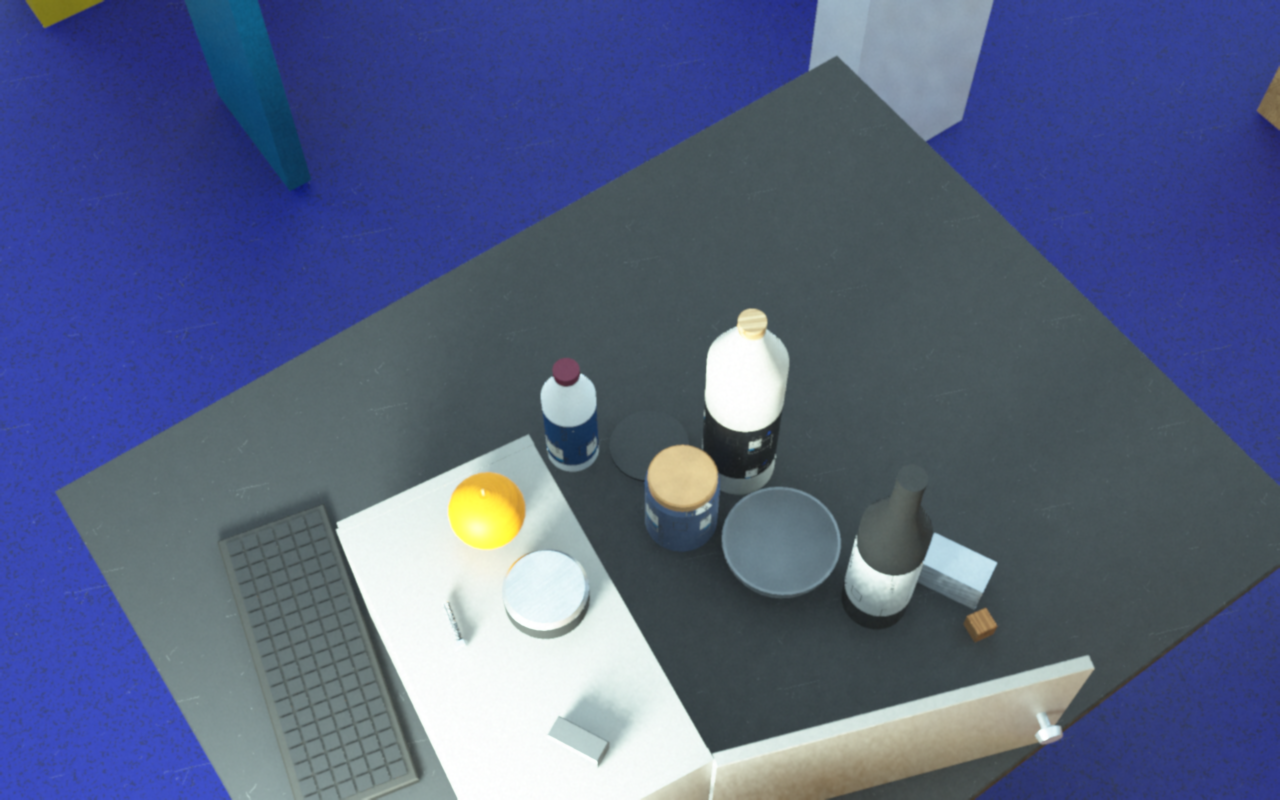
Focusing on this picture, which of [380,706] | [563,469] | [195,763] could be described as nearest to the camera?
[380,706]

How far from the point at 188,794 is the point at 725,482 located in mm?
1179

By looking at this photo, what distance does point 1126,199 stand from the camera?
307.3 centimetres

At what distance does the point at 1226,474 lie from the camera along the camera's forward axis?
185.9cm

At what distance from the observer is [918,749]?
1.586 metres

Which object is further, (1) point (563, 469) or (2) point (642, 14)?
(2) point (642, 14)

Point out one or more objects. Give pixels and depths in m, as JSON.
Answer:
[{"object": "can", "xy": [546, 594], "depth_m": 1.502}, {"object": "keyboard", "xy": [316, 661], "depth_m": 1.731}]

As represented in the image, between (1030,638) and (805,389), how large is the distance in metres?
0.406

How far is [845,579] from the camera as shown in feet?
5.725

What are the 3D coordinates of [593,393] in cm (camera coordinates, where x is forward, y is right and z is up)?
(176.6, -5.3, 0.7)

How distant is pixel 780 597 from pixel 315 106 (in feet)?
6.168

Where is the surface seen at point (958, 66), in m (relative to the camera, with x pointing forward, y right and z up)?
(2.993, 0.616, 0.645)

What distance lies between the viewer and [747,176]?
82.34 inches

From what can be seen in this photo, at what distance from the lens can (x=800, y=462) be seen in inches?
73.64

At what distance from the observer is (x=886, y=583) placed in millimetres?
1650

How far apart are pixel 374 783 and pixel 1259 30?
2.588 meters

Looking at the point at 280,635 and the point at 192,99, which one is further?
the point at 192,99

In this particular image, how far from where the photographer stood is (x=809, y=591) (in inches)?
68.43
